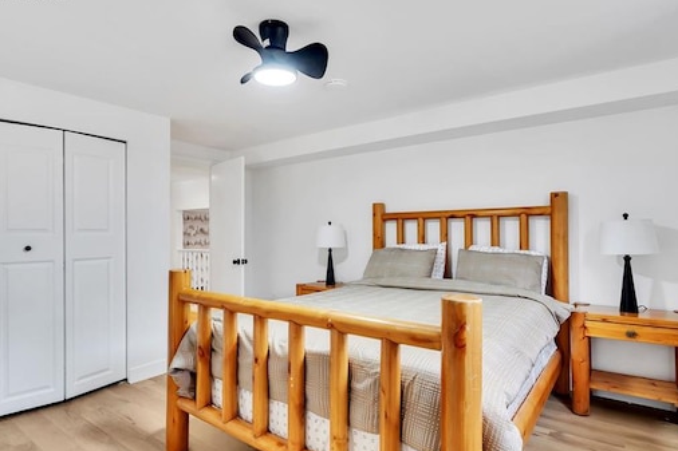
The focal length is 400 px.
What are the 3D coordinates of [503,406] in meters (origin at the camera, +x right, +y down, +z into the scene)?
(0.50, 0.55, 1.20)

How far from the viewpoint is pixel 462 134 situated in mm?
3211

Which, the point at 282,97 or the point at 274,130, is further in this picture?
the point at 274,130

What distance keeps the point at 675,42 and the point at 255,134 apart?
3.07 meters

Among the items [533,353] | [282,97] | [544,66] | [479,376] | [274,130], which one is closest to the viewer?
[479,376]

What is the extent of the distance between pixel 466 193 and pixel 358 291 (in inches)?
49.3

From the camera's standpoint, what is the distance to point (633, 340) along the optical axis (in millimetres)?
2306

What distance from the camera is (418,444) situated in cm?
120

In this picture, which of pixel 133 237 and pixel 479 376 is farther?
pixel 133 237

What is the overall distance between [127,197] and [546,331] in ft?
9.73

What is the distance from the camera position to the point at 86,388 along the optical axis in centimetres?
274

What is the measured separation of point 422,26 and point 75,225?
255 cm

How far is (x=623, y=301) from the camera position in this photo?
2462mm

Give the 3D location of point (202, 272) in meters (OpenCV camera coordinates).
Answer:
(-2.18, 0.75, 6.30)

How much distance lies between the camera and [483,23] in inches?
75.1

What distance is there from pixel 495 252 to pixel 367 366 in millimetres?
1925

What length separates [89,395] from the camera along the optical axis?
8.96 ft

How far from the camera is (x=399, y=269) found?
318cm

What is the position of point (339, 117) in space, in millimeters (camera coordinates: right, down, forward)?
(3, -896, 3321)

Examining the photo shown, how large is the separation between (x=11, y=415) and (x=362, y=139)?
316cm

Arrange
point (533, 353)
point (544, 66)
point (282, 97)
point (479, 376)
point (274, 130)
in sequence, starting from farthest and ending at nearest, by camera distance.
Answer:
point (274, 130)
point (282, 97)
point (544, 66)
point (533, 353)
point (479, 376)

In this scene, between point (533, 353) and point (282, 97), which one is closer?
point (533, 353)

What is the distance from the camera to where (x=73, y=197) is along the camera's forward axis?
8.93 ft
